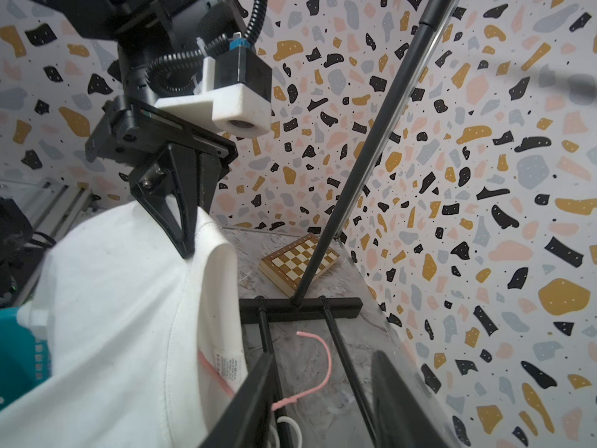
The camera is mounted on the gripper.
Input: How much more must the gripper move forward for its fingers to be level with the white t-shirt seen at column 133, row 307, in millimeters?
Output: ~82 mm
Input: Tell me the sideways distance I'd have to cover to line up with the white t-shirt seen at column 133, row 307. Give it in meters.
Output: Left by 0.148 m
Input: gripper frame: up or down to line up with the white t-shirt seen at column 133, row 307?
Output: Down
